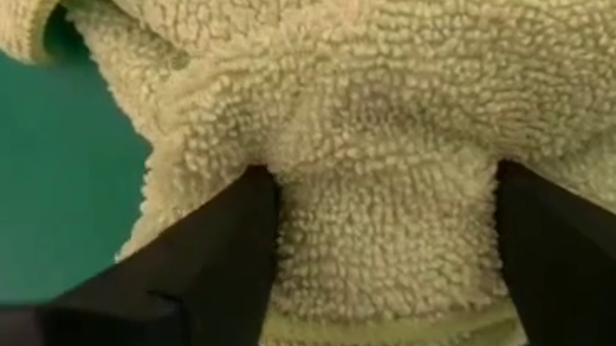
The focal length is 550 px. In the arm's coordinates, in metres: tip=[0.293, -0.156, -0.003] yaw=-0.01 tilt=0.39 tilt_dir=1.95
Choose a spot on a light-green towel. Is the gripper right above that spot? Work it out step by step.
Light-green towel: pixel (467, 27)
Going straight down, the gripper lands at: (382, 202)
Offset right in the image ≈ 0.016 m
Offset up in the image ≈ 0.032 m
Image right, in the arm's axes = (cos(yaw), sin(yaw)) = (cos(-0.01), sin(-0.01)) = (1.000, -0.010)
Image up, in the arm's axes = (-sin(yaw), cos(yaw)) = (0.010, 1.000)
Move = offset right · image right + offset up · image up = 0.016 · (1.000, -0.010) + 0.032 · (0.010, 1.000) = (0.016, 0.032) m
Goal = tip + move = (0.293, -0.156) + (0.016, 0.032) = (0.309, -0.124) m
Distance to move = √(0.016² + 0.032²) = 0.036 m
Lined up (within 0.02 m)? 0.036 ≥ 0.02, so no
